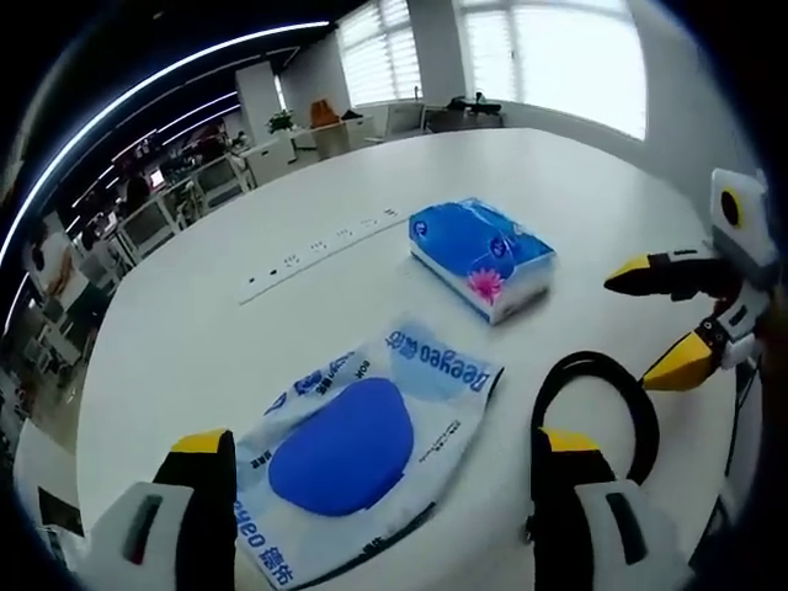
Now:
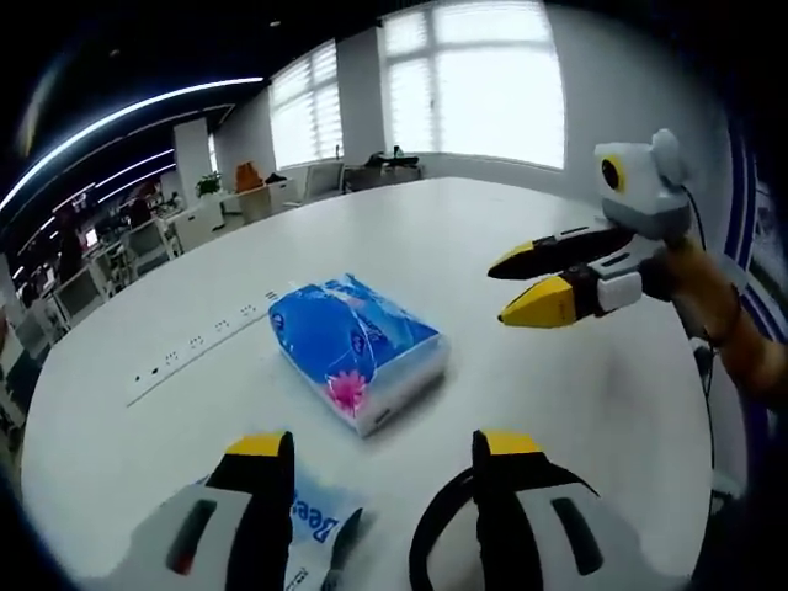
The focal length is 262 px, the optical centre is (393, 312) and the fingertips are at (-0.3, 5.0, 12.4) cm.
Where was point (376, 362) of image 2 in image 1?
[515, 262]
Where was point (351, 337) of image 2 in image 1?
[491, 243]
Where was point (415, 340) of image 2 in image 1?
[540, 252]
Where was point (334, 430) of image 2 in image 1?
[467, 317]
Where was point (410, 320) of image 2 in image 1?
[534, 237]
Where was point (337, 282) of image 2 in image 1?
[473, 202]
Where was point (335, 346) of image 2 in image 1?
[474, 249]
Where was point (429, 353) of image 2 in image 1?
[548, 265]
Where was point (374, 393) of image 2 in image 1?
[509, 288]
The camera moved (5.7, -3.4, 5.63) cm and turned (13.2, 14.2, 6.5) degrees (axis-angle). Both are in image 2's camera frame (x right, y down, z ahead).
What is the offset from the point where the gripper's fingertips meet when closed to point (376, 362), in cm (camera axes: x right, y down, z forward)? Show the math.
In image 1: (515, 262)
Lens distortion: too large to triangulate
Depth ~ 16.4 cm
Right of the camera = (x - centre x) * depth / focal length = (376 - 393) * 16.4 / 262 = -1.1 cm
Down from the camera = (y - centre y) * depth / focal length = (362 - 312) * 16.4 / 262 = 3.1 cm
Offset = (right, down, depth) - fingertips = (-1.1, 3.1, 16.4) - (-0.3, 5.0, 12.4) = (-0.8, -1.9, 4.0) cm
Between the fingers? no
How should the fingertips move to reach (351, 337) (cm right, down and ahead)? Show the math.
In image 1: (491, 243)
Lens distortion: too large to triangulate
Depth ~ 18.0 cm
Right of the camera = (x - centre x) * depth / focal length = (351 - 393) * 18.0 / 262 = -2.9 cm
Down from the camera = (y - centre y) * depth / focal length = (337 - 312) * 18.0 / 262 = 1.7 cm
Offset = (right, down, depth) - fingertips = (-2.9, 1.7, 18.0) - (-0.3, 5.0, 12.4) = (-2.6, -3.3, 5.6) cm
Between the fingers? no
